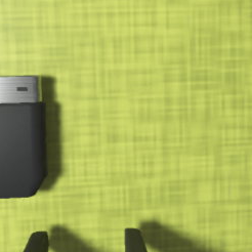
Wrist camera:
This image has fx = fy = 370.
Depth estimate for the spot at (x=101, y=154), please. Give it in centimeters.
approximately 12.6 centimetres

What's the 3D distance the spot at (x=243, y=17) to the plug at (x=9, y=135), in centimeters?
approximately 8.5 centimetres

What depth would a depth sensor at the camera report for the plug at (x=9, y=135), in centimeters?
approximately 11.1 centimetres

